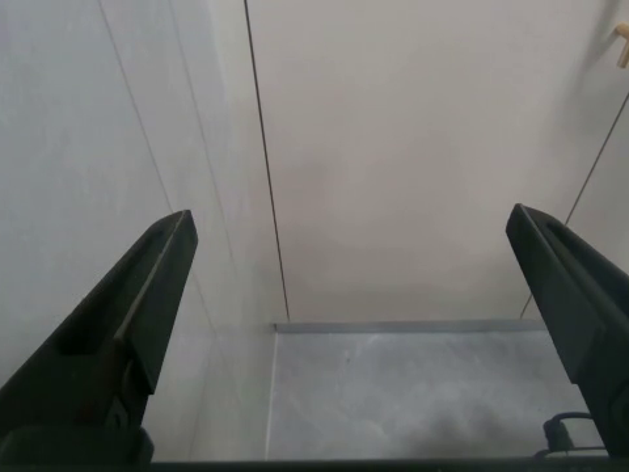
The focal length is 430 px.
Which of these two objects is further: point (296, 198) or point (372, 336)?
point (372, 336)

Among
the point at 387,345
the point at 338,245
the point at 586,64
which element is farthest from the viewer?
the point at 387,345

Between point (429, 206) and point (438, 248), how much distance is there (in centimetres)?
8.2

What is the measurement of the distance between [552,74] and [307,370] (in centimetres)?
59.3

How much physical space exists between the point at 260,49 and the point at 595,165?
16.17 inches

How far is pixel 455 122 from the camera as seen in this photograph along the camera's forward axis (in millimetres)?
460

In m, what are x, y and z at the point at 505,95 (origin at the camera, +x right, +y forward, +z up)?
(0.197, 0.438, 0.146)

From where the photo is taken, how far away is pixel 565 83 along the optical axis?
427mm

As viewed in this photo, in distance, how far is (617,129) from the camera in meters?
0.470

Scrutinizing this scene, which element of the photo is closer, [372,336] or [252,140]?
[252,140]

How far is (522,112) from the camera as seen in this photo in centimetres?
45.0

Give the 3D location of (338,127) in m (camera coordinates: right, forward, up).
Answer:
(0.026, 0.470, 0.119)

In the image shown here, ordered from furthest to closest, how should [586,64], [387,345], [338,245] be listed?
1. [387,345]
2. [338,245]
3. [586,64]

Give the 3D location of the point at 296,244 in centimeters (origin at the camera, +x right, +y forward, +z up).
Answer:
(-2.5, 59.2, -1.2)

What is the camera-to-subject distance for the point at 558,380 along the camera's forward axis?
75.1cm

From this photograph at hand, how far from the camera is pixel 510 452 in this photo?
680mm

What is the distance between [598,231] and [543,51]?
0.307 m

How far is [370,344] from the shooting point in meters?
0.808

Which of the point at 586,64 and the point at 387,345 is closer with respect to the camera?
the point at 586,64

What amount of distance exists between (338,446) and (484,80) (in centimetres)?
57.4

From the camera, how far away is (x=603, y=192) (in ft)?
1.763

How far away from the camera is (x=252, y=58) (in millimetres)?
420

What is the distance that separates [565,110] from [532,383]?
51.0 centimetres
